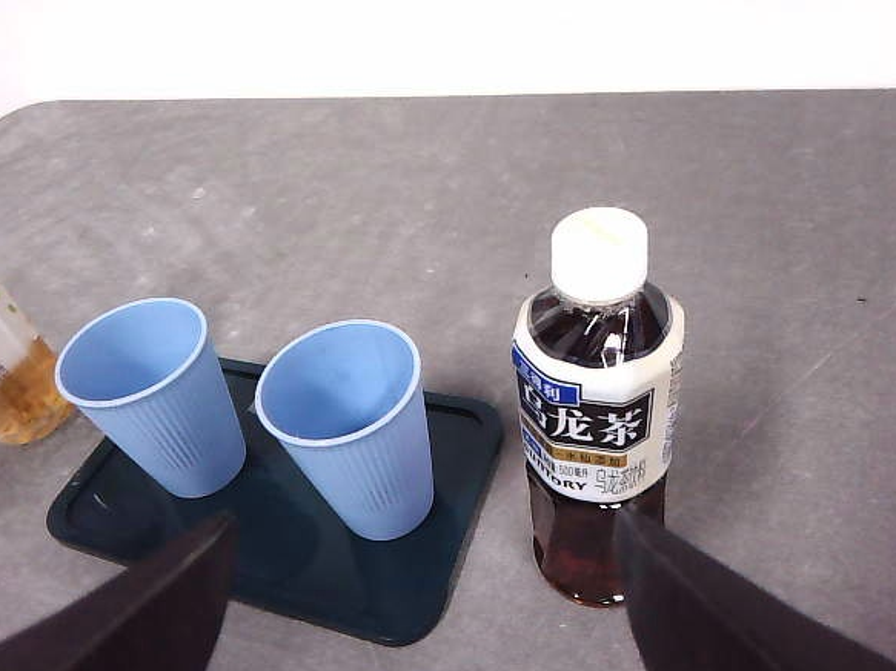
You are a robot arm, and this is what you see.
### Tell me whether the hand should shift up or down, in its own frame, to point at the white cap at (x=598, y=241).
Move up.

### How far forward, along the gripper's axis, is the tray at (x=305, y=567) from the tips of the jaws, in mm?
The tray at (x=305, y=567): 214mm.

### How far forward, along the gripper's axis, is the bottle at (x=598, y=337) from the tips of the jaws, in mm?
The bottle at (x=598, y=337): 114mm.

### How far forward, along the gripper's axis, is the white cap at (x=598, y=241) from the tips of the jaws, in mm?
The white cap at (x=598, y=241): 115mm.

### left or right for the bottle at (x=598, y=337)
The answer is right.

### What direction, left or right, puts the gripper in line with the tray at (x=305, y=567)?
left

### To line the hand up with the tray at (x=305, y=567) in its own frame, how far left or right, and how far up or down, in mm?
It's 67mm left and 172mm down.

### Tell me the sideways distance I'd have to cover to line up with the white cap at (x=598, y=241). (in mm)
Just about 55mm right.

